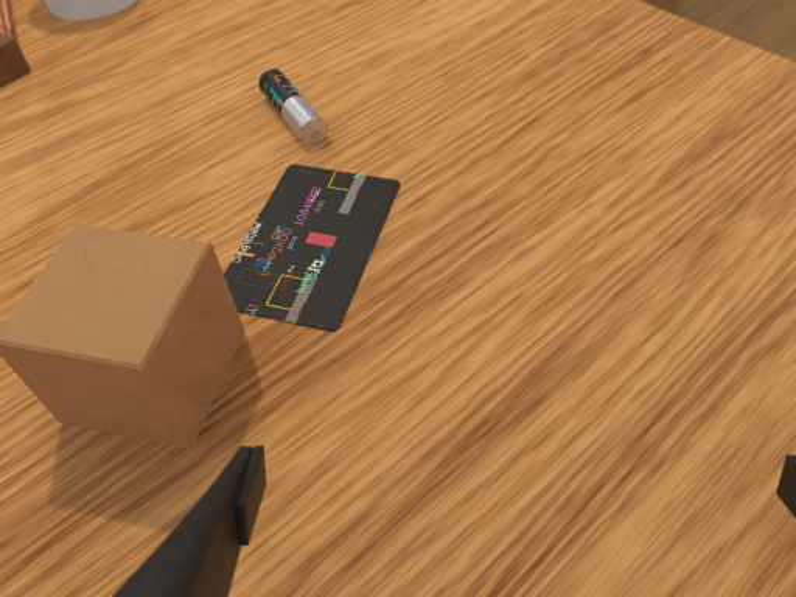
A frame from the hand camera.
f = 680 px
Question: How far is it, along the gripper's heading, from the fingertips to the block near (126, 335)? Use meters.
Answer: 0.072

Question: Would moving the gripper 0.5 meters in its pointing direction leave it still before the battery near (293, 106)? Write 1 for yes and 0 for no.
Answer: 0

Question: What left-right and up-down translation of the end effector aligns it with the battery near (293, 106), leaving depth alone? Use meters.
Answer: left: 0.074 / up: 0.038

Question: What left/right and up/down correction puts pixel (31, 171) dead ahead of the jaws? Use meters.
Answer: left: 0.197 / up: 0.009

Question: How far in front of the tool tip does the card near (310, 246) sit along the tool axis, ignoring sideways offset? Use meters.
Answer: 0.163

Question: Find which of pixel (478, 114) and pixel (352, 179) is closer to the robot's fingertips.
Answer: pixel (352, 179)

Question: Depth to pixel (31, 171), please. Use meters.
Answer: 0.321

